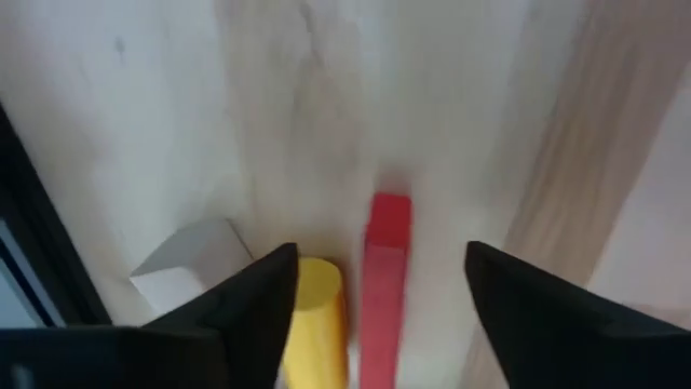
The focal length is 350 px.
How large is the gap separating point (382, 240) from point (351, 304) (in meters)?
0.062

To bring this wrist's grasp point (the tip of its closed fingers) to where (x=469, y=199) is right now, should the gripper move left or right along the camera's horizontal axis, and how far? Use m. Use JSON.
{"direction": "right", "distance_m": 0.031}

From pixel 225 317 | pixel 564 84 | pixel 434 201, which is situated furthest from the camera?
pixel 434 201

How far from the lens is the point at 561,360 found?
65mm

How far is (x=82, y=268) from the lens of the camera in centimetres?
17.0

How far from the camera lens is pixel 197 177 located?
0.441 ft

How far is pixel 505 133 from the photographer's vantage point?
106mm

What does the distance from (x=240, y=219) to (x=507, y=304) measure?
10.2cm

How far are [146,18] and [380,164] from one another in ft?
0.285

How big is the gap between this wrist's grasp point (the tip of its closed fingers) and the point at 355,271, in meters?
0.036

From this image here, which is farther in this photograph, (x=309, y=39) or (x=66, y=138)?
(x=66, y=138)

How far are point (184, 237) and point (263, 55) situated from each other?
0.077 meters

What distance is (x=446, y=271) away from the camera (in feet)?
0.445

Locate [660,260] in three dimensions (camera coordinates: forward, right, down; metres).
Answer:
(0.117, 0.106, 0.021)

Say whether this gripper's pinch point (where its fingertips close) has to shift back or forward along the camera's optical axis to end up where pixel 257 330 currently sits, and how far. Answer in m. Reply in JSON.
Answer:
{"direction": "back", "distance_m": 0.036}

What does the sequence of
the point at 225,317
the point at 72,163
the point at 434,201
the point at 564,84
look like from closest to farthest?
the point at 225,317
the point at 564,84
the point at 434,201
the point at 72,163

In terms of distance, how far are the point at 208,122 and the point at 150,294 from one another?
0.064 meters

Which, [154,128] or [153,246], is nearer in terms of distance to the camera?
[154,128]

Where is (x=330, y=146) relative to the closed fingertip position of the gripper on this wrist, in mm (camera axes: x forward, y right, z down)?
(9, -16, -37)

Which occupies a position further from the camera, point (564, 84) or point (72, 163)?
point (72, 163)

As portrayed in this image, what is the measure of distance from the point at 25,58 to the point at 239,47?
8.2 centimetres

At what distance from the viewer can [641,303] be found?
0.127 m

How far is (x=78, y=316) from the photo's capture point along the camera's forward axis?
0.174 m

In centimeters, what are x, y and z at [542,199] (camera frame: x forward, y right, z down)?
(11.4, 6.3, 0.0)

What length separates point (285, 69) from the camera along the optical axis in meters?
0.108

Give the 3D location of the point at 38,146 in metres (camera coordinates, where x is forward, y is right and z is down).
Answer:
(0.141, -0.126, -0.021)

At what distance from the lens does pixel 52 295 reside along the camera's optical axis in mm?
160
